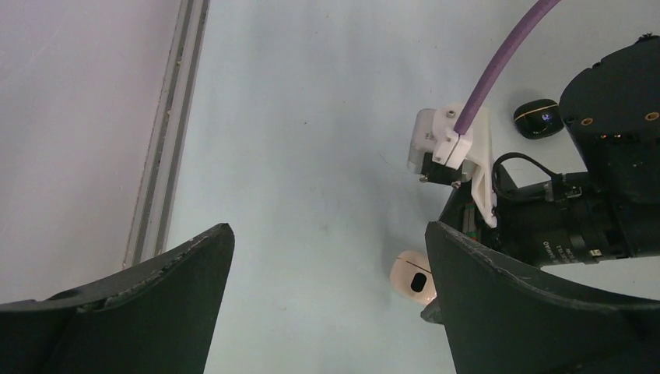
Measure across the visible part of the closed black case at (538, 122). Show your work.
Real span ≈ 4.3 cm
Edges: (533, 101), (542, 138)
Apparent span = √((542 - 533)² + (138 - 101)²) = 38 px
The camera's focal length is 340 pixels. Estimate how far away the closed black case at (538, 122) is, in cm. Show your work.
Depth = focal length × real span / apparent span = 340 × 4.3 / 38 = 38.5 cm
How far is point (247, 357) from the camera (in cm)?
32.5
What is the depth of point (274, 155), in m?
0.390
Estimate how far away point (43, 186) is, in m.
0.285
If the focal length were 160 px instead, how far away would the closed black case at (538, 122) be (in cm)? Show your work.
Depth = focal length × real span / apparent span = 160 × 4.3 / 38 = 18.1 cm
